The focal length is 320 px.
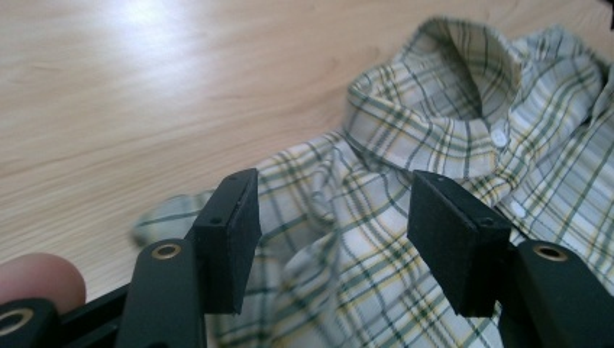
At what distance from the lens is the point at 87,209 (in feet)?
0.467

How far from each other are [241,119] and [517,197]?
0.574ft

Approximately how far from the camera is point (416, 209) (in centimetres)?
9.8

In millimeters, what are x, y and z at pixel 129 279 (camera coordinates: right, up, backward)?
(-74, -44, -131)

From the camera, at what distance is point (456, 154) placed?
160 millimetres

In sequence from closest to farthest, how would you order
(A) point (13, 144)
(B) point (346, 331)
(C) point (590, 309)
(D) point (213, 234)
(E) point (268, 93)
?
(C) point (590, 309)
(D) point (213, 234)
(B) point (346, 331)
(A) point (13, 144)
(E) point (268, 93)

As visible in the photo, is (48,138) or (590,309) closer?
(590,309)

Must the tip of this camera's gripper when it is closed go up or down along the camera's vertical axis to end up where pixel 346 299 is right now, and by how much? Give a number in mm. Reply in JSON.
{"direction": "down", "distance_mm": 46}

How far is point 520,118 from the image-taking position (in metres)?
0.213

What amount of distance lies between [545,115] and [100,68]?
0.964 ft

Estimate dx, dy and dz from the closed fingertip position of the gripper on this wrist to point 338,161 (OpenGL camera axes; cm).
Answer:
(0.7, 1.4, -5.8)

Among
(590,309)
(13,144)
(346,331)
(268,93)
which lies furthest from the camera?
(268,93)

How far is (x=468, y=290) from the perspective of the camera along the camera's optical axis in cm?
7.2

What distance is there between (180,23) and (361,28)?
143 mm

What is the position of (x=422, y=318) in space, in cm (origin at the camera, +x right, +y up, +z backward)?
(5.2, -6.5, -14.2)

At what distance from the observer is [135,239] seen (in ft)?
0.455

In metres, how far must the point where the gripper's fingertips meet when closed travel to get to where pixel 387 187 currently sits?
0.063

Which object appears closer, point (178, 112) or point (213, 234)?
point (213, 234)

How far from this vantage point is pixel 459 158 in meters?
0.161

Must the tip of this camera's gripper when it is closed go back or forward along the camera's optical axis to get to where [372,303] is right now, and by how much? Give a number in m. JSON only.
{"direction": "forward", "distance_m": 0.022}

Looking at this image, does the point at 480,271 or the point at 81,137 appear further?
the point at 81,137

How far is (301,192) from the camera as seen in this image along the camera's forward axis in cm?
15.5

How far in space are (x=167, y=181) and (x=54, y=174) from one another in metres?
0.051

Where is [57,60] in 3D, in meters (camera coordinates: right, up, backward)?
(-0.147, 0.067, -0.184)

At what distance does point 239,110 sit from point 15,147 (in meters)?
0.111

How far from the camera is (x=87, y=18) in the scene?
207 mm

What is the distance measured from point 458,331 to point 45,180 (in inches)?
8.01
